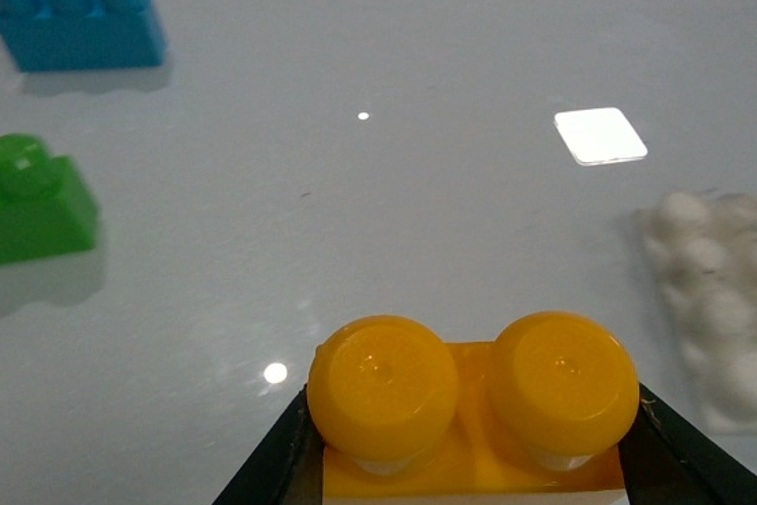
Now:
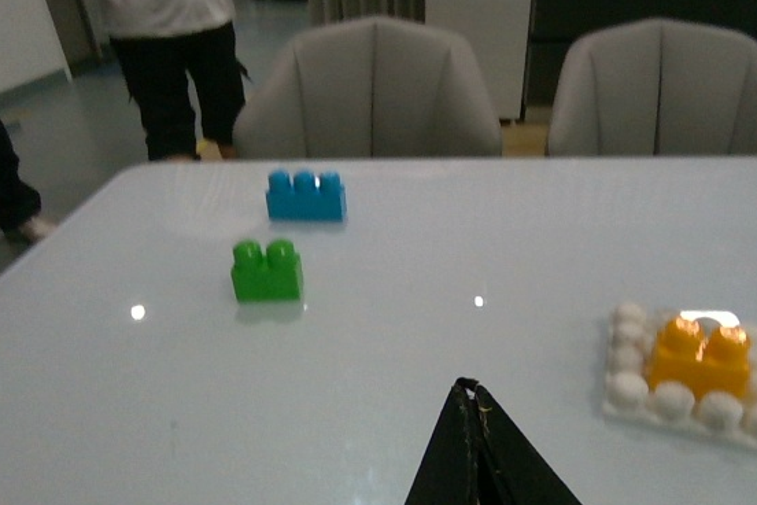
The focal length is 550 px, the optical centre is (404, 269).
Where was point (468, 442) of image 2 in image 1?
on the gripper
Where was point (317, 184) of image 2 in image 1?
out of view
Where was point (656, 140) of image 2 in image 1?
out of view
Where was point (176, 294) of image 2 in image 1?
out of view
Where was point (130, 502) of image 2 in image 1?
out of view
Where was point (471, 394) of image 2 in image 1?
on the gripper
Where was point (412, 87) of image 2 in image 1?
out of view
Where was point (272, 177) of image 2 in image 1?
out of view
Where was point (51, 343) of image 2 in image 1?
out of view
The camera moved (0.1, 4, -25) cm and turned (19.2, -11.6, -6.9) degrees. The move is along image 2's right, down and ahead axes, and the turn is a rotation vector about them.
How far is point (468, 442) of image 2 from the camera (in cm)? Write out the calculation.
Same point in image 1: it moves with the camera, so can't triangulate
Depth ≈ 8.2 cm
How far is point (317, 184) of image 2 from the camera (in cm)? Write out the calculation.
Same point in image 1: out of view, so can't triangulate
Depth ≈ 67.5 cm
